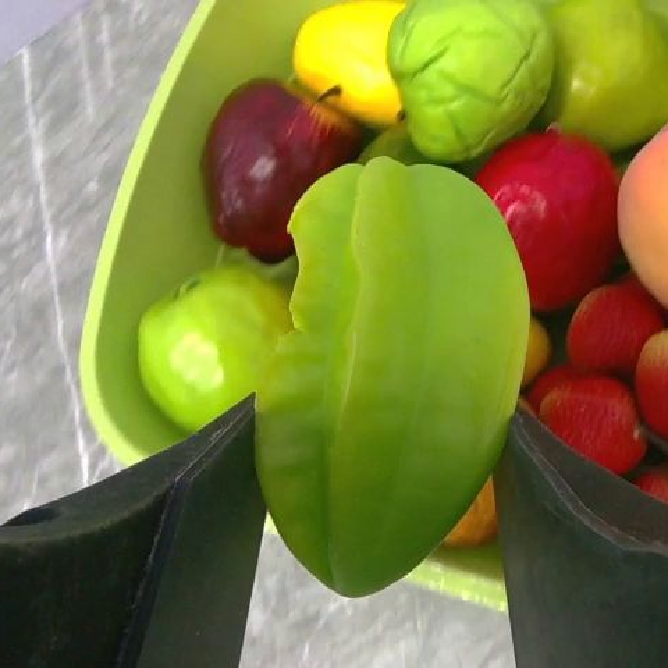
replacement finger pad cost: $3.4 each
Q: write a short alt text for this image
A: A black gripper holds a green star fruit over a lime-green container of assorted fruit.
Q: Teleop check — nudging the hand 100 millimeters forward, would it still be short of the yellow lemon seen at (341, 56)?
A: Yes
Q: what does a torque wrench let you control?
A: It lets you control how much torque you apply when tightening a fastener.
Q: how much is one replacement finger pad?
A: $3.4
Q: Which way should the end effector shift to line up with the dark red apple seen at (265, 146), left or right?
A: Left
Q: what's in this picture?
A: Two dark gripper fingers are holding a ridged green fruit above a green bin of colorful fruit on a gray marbled surface.
